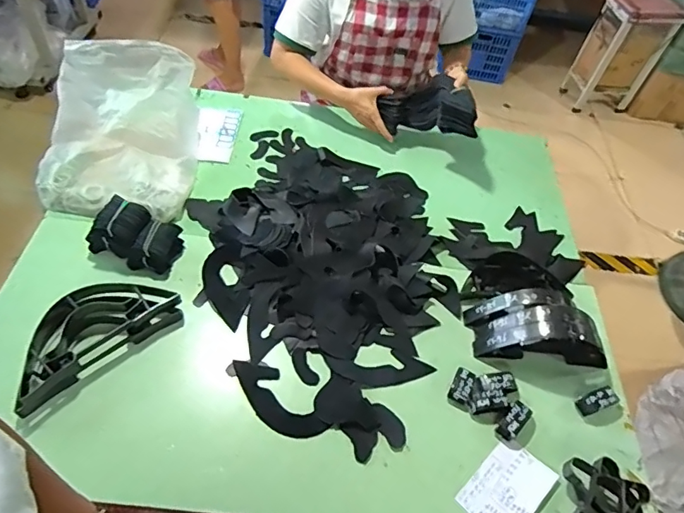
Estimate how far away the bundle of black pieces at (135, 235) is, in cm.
98.1
